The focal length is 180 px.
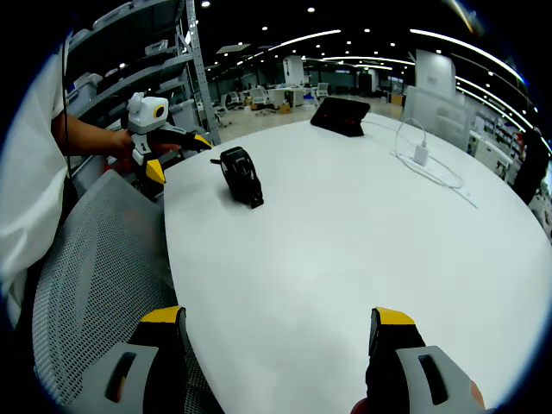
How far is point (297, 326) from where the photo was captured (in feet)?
0.52

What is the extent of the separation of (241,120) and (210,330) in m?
4.08

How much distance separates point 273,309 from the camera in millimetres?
175

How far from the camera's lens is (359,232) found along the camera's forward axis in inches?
9.26

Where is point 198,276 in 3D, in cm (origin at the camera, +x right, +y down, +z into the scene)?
(-10.3, 7.5, 21.2)

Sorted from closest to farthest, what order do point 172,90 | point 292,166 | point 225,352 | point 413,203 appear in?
point 225,352 → point 413,203 → point 292,166 → point 172,90

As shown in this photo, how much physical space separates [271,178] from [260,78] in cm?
615.8

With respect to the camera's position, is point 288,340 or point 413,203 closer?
point 288,340

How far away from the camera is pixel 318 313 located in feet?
0.54

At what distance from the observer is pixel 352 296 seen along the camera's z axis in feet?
0.57

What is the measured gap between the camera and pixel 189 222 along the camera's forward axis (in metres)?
0.29

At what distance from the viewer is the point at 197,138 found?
31.0 centimetres

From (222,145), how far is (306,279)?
0.58 meters

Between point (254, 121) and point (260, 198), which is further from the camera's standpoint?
point (254, 121)

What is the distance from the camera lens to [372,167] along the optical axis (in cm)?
35.3

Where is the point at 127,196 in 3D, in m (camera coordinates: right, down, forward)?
(-0.291, -0.043, 0.259)

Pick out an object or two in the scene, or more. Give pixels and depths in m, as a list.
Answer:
- tape measure (240, 172): 0.288 m

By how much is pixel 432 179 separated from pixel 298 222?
13.69 inches
